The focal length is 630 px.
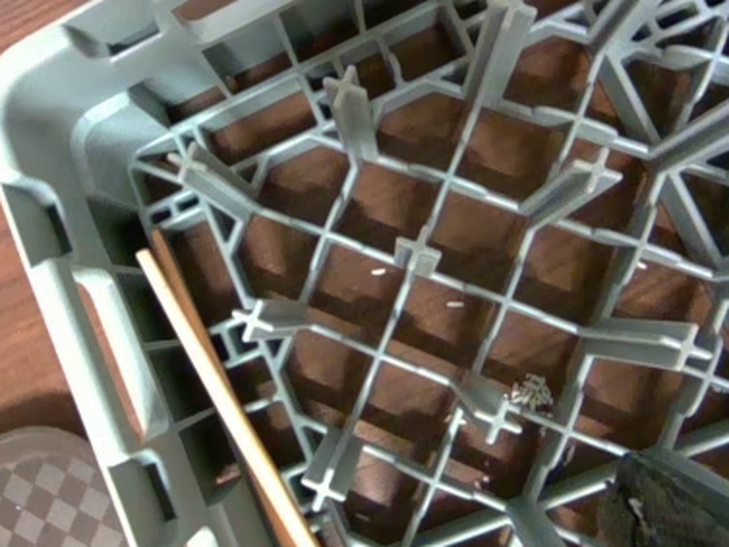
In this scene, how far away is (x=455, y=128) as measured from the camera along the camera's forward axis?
0.281 meters

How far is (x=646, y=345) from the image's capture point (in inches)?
7.71

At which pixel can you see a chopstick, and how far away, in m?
[234,430], 0.208 m

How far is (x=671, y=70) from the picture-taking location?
27.4 centimetres

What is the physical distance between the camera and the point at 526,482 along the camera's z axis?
25.8 centimetres

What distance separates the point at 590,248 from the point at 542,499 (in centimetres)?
10.4

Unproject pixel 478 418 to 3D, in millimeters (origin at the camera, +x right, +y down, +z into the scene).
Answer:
(38, 50, 222)

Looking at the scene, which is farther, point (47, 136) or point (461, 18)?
point (461, 18)

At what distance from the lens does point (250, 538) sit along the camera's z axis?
23.3 cm

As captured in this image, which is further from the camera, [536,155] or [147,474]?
[536,155]

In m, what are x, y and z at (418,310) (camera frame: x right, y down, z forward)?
(0.022, 0.016, 0.277)

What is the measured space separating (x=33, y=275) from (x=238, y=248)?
10.9cm

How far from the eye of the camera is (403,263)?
254 mm

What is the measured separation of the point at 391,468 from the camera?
27.2 cm

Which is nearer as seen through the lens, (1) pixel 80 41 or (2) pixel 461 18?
(1) pixel 80 41

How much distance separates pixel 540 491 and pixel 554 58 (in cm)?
17.9

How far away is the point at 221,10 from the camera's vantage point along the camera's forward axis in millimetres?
223

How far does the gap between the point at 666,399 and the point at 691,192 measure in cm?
8.4
